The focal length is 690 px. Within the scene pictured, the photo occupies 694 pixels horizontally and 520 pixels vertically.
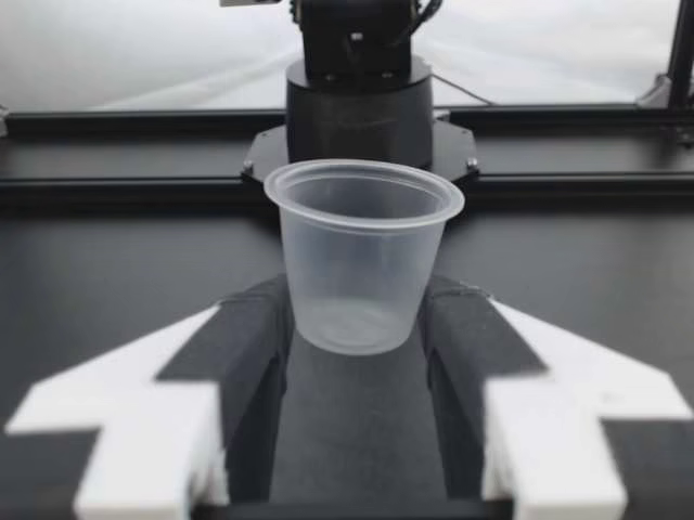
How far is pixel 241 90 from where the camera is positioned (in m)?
0.881

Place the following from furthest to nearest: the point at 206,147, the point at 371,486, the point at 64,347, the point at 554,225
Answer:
the point at 206,147, the point at 554,225, the point at 64,347, the point at 371,486

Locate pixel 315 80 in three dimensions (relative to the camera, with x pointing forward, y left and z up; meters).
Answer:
(0.555, 0.043, 0.141)

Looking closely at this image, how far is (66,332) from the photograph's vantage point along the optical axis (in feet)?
1.415

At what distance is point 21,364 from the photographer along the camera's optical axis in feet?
1.332

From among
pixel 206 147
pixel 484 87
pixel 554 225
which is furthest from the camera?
pixel 484 87

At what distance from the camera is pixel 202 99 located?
864 millimetres

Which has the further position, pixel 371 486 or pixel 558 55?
pixel 558 55

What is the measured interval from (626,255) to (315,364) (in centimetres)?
23.2

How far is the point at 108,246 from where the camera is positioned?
520 millimetres

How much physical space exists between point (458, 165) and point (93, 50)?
1.593 ft

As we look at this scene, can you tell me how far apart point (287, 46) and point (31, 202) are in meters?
0.441

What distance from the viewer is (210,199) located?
577 mm

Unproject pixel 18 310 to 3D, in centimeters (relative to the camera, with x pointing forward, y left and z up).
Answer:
(45.4, 23.0, -3.6)

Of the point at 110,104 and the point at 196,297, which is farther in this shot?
the point at 110,104

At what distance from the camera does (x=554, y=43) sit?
31.72 inches

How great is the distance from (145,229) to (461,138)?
0.924 ft

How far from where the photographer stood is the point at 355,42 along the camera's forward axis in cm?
55.0

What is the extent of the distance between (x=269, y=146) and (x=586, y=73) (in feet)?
1.337

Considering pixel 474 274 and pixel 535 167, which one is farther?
pixel 535 167

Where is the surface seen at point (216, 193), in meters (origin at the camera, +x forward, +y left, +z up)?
(0.577, 0.127, 0.053)

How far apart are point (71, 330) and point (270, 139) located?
0.882ft

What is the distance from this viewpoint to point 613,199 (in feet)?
1.800
